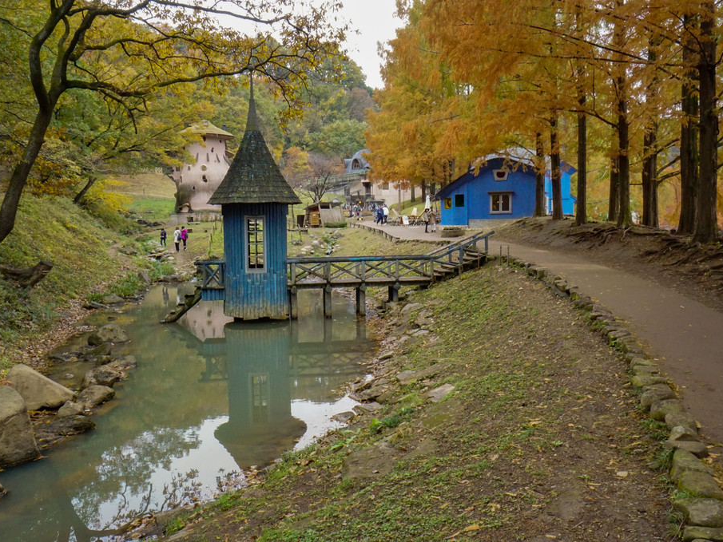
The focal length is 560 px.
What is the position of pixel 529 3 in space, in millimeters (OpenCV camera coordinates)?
(3495, -5578, 11601)

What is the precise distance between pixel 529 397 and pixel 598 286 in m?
5.57

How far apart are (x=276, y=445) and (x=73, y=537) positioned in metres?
3.32

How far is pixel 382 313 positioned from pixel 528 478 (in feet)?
46.3

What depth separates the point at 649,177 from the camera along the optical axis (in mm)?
19143

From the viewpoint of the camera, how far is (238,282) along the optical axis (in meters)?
18.0

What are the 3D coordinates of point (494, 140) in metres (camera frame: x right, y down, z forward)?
(5.32, -5.22, 22.32)

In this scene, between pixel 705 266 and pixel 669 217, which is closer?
pixel 705 266

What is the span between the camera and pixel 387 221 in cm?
4229

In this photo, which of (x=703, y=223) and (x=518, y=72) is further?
(x=518, y=72)

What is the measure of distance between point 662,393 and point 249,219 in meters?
14.0

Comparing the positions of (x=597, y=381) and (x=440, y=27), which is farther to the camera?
(x=440, y=27)

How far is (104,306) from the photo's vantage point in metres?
19.9

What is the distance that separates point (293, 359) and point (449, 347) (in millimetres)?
4945

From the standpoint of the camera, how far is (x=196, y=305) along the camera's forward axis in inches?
912

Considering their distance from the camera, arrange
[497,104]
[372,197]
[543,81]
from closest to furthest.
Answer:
[543,81] < [497,104] < [372,197]

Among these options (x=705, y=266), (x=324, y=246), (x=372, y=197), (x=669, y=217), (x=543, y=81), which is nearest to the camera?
(x=705, y=266)

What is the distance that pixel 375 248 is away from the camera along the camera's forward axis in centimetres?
2994

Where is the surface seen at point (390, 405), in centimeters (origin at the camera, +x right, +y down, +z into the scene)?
(50, 233, 964)

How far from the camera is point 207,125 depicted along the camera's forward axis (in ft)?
138

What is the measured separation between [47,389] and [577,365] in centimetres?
949

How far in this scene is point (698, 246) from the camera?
1261 centimetres

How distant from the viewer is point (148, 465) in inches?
347
